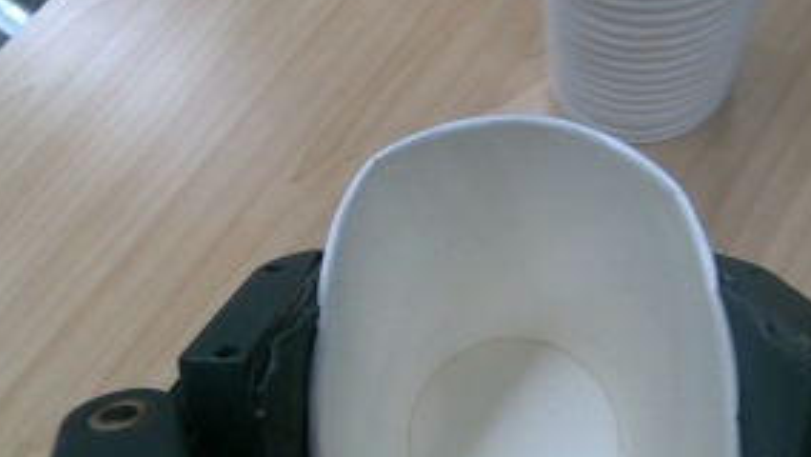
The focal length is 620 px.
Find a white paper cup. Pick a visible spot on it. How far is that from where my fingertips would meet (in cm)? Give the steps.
Where the fingertips would meet: pixel (523, 316), depth ≈ 11.2 cm
White paper cup: pixel (652, 21), depth ≈ 18.6 cm
Forward = object depth − fingertip depth = 18.6 − 11.2 = 7.4 cm
Right of the fingertips ≈ 4.5 cm
Down from the fingertips ≈ -8.8 cm
Distance = √(forward² + right² + down²) = √(7.4² + 4.5² + (-8.8)²) = 12.3 cm
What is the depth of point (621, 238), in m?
0.106
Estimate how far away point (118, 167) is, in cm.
29.0
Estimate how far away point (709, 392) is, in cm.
9.3
